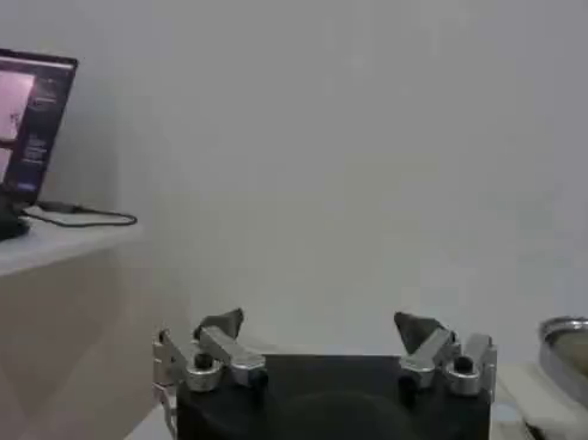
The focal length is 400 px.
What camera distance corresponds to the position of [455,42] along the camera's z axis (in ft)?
1.933

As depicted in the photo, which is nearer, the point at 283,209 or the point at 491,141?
the point at 491,141

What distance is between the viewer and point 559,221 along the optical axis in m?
0.582

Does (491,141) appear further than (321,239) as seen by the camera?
No

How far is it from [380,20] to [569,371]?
0.541 meters

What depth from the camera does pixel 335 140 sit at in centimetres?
65.6

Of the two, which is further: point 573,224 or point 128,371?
point 128,371

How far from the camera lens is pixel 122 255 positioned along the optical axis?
0.785 metres

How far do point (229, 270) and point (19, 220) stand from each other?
1.115 ft

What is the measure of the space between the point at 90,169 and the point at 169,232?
0.210m

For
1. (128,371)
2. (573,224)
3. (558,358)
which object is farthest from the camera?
(128,371)

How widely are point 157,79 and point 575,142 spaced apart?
2.291 feet

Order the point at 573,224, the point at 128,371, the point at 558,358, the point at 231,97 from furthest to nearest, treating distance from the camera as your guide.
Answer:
the point at 128,371
the point at 231,97
the point at 573,224
the point at 558,358

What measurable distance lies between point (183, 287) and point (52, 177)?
359 millimetres

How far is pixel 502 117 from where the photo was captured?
0.585 meters

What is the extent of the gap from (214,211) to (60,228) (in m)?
0.253

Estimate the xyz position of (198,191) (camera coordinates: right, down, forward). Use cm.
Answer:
(-17.6, -5.2, 73.1)

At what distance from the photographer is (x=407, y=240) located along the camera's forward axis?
64.4cm

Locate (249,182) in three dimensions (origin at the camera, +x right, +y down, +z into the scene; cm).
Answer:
(-7.8, -6.7, 70.4)

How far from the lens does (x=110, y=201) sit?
0.781 metres

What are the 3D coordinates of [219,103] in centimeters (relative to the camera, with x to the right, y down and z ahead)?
(-13.1, -20.7, 70.2)

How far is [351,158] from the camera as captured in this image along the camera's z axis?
652mm

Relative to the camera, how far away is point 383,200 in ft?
2.122
